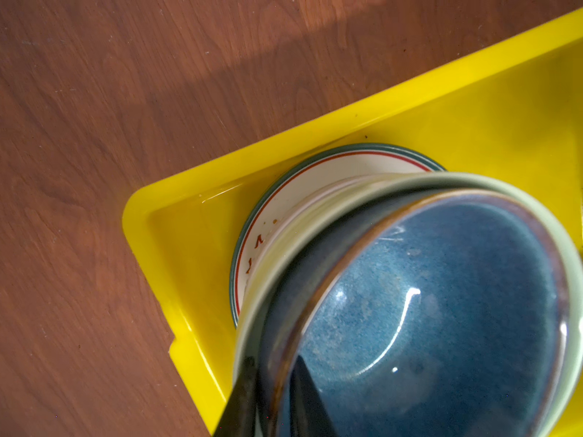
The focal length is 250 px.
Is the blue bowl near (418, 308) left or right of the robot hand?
right
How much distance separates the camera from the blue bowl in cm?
14.4
